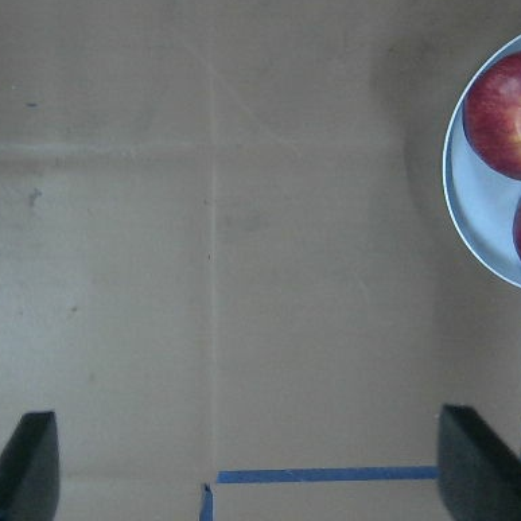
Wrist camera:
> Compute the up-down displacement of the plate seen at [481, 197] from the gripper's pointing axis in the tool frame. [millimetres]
up 35
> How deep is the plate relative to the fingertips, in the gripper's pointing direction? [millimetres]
260
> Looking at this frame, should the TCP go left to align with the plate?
Nope
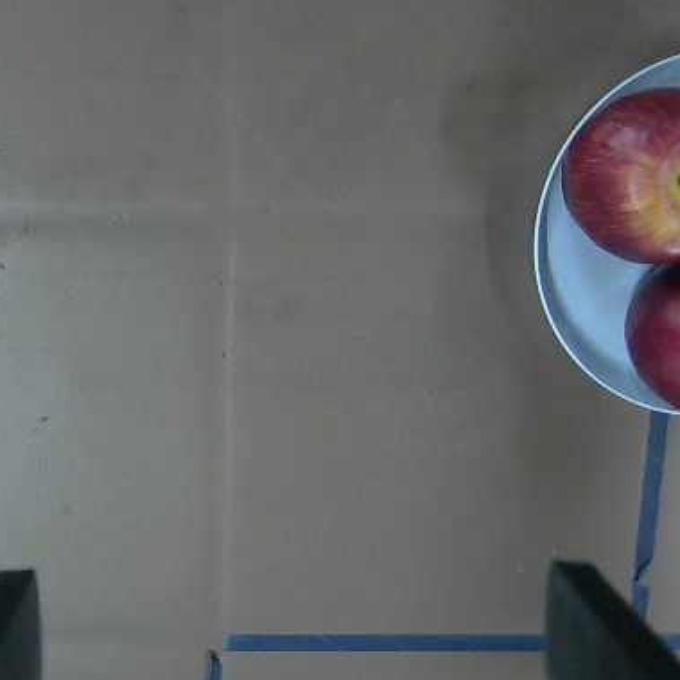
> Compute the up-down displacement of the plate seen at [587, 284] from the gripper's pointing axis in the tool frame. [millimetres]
up 34
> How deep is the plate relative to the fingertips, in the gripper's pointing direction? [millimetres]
264
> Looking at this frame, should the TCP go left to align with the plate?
Nope
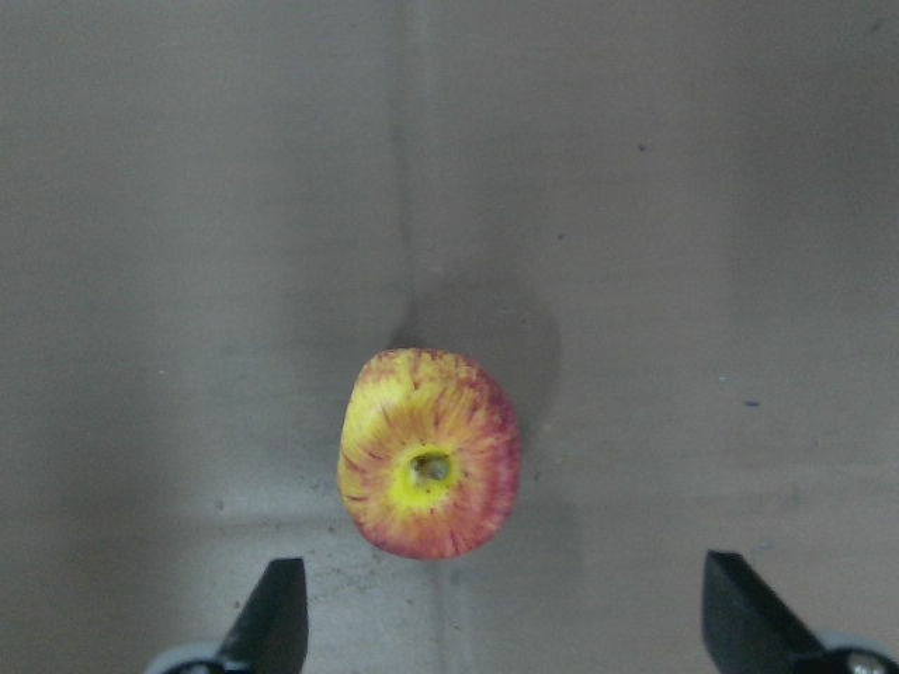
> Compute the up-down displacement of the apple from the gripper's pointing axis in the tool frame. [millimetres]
up 19
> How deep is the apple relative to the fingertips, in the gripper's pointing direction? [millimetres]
37
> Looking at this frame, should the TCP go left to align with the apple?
Yep
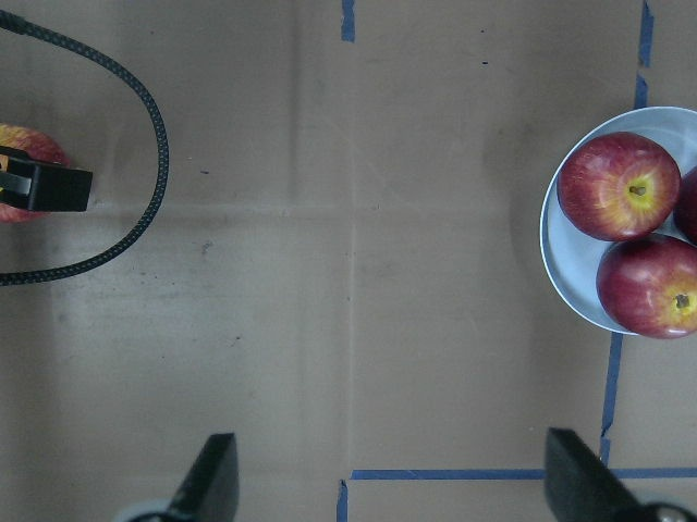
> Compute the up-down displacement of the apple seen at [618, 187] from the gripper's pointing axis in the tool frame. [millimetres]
up 91
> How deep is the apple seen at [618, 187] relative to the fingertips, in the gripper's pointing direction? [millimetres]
193
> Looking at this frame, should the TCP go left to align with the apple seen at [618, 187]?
Nope
